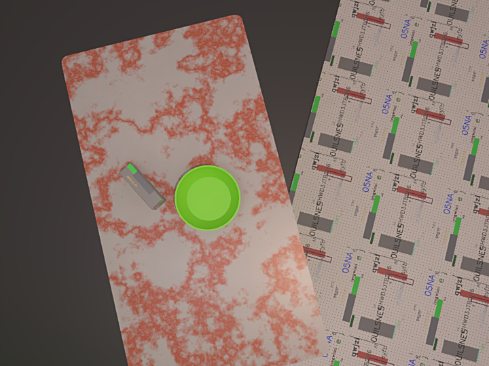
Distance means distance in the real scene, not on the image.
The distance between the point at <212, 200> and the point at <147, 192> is 3.5 inches.
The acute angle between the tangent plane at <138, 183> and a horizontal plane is 0°.
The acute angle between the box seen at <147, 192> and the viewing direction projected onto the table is 40°.
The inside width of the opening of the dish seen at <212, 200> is 3.3 inches.
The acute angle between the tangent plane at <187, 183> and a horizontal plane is 55°.
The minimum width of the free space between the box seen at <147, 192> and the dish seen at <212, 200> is 0.6 inches.
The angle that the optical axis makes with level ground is 85°.
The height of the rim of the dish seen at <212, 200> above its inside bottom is 0.7 inches.
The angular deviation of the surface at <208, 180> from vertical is 88°.
